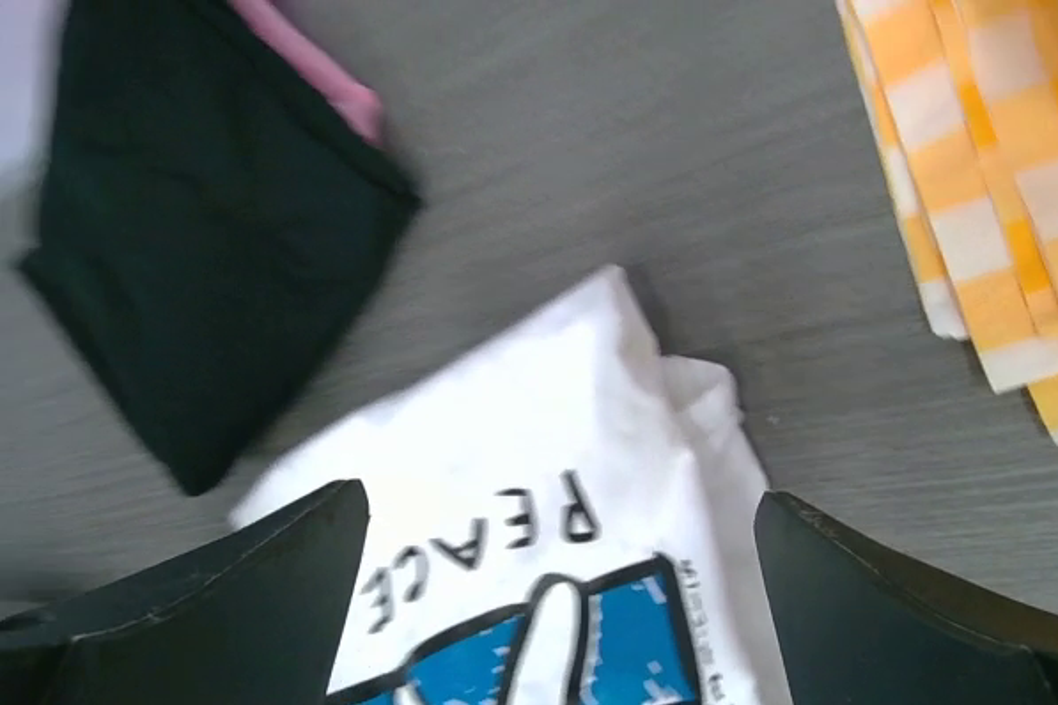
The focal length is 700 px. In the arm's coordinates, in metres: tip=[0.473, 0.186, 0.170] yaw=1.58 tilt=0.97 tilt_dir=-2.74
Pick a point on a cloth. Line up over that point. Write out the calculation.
Cloth: at (222, 222)
Where the gripper would land: (731, 469)
Gap right in the picture ~ -0.246 m
Gap up in the picture ~ 0.115 m
Picture right, in the arm's axes = (cos(yaw), sin(yaw)) = (cos(1.58), sin(1.58)) = (-0.009, 1.000)
Picture up, in the arm's axes = (-sin(yaw), cos(yaw)) = (-1.000, -0.009)
Move = gap right * picture right + gap up * picture up = -0.246 * (-0.009, 1.000) + 0.115 * (-1.000, -0.009) = (-0.113, -0.247) m
New position = tip + move = (0.473, 0.186) + (-0.113, -0.247) = (0.360, -0.061) m
Length of the move = sqrt((-0.113)**2 + (-0.247)**2) = 0.272 m
Lined up to begin with (within 0.02 m)? 0.272 >= 0.02, so no
